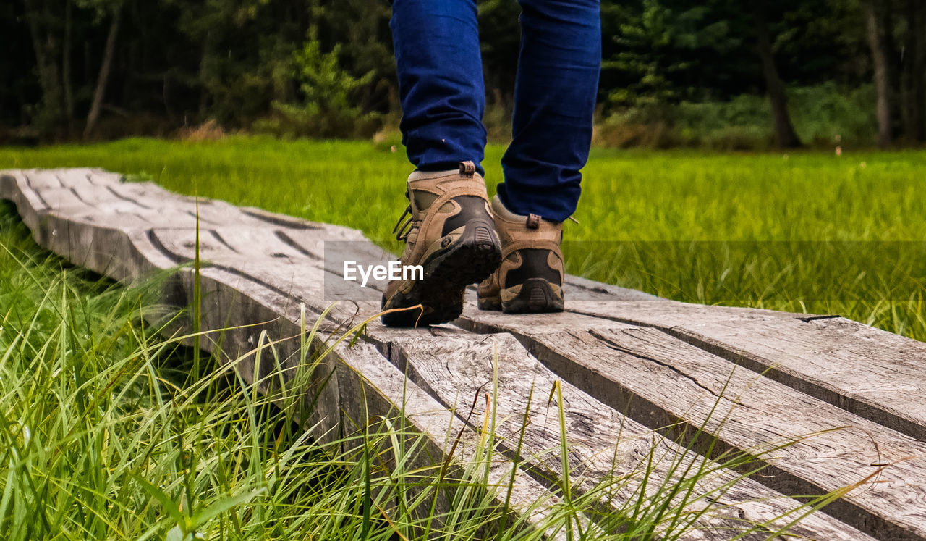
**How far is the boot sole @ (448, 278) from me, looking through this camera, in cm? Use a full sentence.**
The boot sole @ (448, 278) appears at a camera distance of 158.9 centimetres.

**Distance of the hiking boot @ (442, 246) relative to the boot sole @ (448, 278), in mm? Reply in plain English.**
Straight-line distance, the boot sole @ (448, 278) to the hiking boot @ (442, 246): 44 millimetres.

